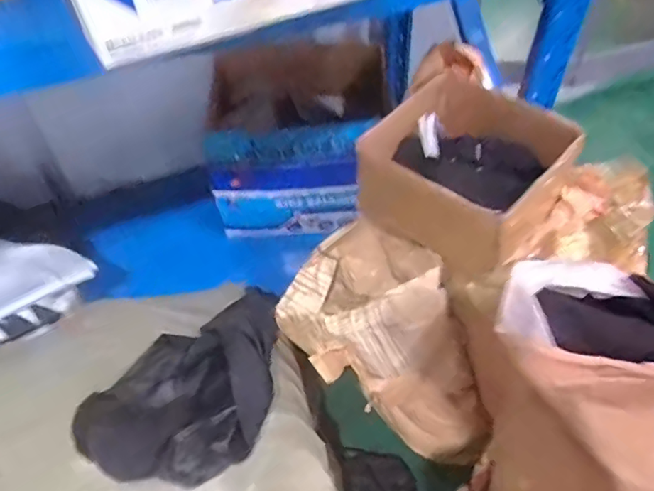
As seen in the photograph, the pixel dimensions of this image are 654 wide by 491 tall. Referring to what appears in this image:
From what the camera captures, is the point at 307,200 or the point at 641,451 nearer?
the point at 641,451

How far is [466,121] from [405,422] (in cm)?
64.3

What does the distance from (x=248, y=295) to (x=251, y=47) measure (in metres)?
0.72

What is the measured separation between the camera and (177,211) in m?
1.54

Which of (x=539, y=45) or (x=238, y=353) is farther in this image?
(x=539, y=45)

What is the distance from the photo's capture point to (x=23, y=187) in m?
1.42

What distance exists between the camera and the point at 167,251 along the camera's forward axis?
61.15 inches

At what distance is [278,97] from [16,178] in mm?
678

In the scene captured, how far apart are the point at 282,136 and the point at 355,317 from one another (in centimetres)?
51.6

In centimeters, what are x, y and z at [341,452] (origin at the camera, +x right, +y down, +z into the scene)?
(3.3, 46.0, 117.4)

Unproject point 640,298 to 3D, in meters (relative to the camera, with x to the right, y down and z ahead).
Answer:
(0.453, 0.076, 0.743)

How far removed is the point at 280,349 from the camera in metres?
1.00

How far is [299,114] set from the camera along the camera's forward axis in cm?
155.7

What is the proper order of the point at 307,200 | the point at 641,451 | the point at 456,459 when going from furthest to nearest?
1. the point at 307,200
2. the point at 456,459
3. the point at 641,451

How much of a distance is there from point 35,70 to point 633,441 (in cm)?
80.5

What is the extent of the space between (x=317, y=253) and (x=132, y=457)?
0.50 meters

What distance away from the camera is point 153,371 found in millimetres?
878

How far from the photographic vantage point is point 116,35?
1.875ft

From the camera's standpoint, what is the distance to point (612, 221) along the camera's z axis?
94.6 centimetres

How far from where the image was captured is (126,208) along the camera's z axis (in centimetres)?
150.3

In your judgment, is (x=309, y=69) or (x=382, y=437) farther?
(x=309, y=69)

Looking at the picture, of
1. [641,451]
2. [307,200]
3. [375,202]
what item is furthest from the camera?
[307,200]

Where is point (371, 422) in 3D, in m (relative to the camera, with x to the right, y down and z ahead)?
(0.100, 0.401, 1.200)
